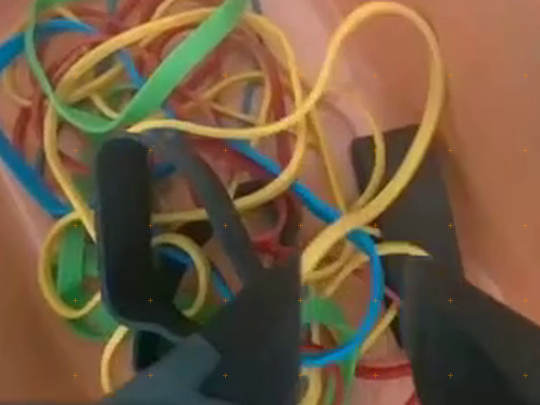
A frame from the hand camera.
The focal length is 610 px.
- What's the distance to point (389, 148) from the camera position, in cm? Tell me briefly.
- About 16.1 cm from the camera.
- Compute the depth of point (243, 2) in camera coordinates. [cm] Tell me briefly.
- Depth: 16.6 cm.
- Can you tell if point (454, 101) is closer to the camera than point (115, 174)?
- no
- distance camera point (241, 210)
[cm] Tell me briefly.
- Depth: 14.7 cm.
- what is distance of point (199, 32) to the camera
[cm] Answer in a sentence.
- It's about 15.6 cm away.
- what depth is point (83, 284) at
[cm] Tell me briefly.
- Approximately 16.5 cm.
